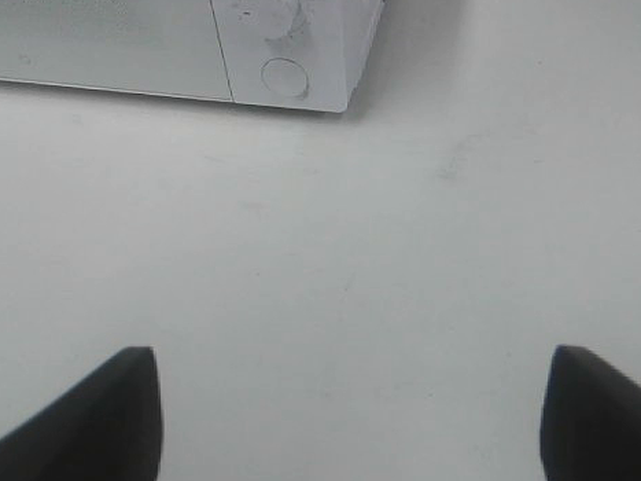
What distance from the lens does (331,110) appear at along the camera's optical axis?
1.742 ft

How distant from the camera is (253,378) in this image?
40.2 centimetres

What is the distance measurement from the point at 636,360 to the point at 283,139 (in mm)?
297

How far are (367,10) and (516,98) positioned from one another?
0.461 feet

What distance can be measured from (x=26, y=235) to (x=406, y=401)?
0.957ft

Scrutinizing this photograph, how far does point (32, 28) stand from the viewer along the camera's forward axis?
21.15 inches

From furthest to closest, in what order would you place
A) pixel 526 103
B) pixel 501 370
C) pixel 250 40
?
pixel 526 103 → pixel 250 40 → pixel 501 370

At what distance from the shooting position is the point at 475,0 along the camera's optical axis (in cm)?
65.0

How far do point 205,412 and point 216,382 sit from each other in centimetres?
1.9

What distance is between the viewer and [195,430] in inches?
15.14

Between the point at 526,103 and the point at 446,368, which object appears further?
the point at 526,103

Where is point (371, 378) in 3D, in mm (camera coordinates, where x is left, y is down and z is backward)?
(-29, 79, -394)

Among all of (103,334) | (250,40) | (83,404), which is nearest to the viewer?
(83,404)

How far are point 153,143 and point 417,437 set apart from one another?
0.314 m

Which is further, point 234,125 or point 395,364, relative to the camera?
point 234,125

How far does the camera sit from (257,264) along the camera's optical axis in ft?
1.499

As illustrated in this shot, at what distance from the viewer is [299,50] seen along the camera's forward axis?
49.3 centimetres

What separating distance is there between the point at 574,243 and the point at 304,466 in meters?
0.225

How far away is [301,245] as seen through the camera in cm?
46.4

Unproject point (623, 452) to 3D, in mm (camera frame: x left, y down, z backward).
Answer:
(-41, 29, -93)

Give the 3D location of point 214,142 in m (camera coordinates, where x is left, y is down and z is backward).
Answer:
(0.083, -0.078, -0.543)

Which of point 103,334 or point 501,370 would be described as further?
point 103,334

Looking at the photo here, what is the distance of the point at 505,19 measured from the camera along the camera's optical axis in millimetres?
624
